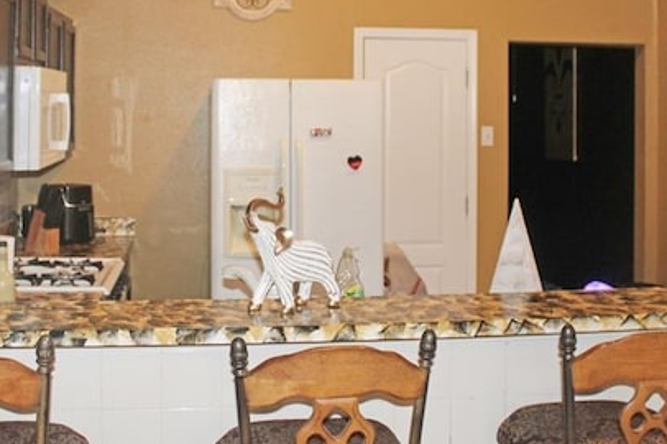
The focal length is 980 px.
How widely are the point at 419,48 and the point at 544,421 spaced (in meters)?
3.83

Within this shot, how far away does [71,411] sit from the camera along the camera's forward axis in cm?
234

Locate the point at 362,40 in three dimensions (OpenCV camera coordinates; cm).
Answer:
(17, -107, 574)

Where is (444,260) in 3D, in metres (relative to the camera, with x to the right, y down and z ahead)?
(0.67, 0.23, 5.87)

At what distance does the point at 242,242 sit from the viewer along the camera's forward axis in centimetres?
477

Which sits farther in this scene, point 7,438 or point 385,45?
point 385,45

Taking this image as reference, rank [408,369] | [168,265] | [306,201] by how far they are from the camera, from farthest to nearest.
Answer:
[168,265]
[306,201]
[408,369]

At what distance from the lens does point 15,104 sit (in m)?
3.60

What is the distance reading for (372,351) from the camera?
184cm

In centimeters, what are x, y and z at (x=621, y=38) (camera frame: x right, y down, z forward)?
(178, -113, 599)

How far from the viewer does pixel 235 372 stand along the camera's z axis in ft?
6.02

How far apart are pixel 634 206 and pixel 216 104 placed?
291 centimetres

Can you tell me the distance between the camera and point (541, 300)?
2.57 metres

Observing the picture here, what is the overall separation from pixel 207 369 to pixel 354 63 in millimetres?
3598

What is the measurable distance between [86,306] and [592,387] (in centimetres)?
125

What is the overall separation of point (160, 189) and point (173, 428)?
333 cm

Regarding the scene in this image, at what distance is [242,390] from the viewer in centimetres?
182

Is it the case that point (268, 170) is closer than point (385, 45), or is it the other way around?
point (268, 170)

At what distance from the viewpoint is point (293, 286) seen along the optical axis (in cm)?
243

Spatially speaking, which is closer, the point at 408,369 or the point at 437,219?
the point at 408,369

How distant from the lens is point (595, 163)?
6448mm

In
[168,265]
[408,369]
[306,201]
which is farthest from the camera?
[168,265]

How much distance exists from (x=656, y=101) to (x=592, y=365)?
447 centimetres
